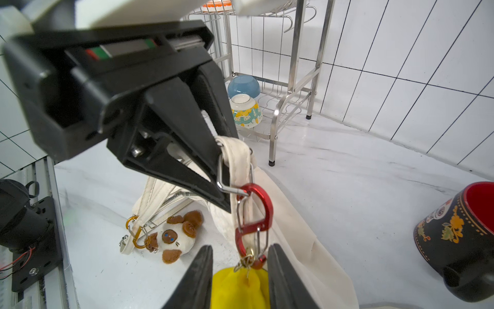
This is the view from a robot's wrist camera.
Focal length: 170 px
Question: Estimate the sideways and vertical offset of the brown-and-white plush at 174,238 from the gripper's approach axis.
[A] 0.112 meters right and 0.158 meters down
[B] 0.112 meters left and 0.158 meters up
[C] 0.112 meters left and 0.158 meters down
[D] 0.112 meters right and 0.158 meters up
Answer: C

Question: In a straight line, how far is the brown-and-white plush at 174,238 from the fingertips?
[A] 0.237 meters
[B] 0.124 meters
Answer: A

